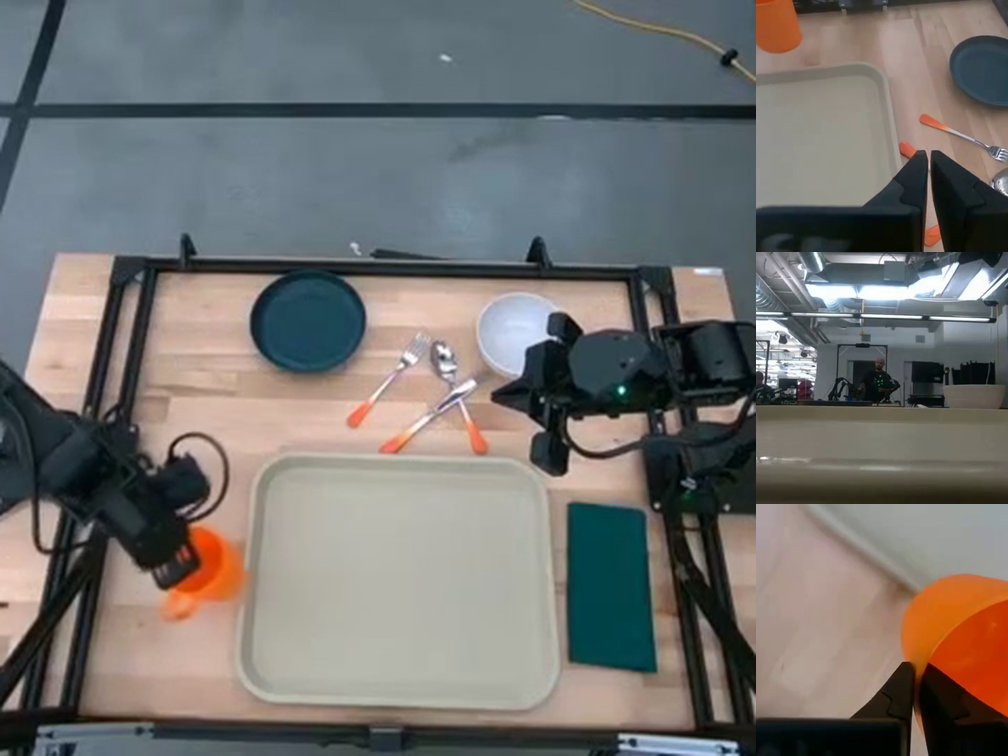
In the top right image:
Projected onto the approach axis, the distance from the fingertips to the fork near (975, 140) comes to 28.9 centimetres.
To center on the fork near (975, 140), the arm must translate right.
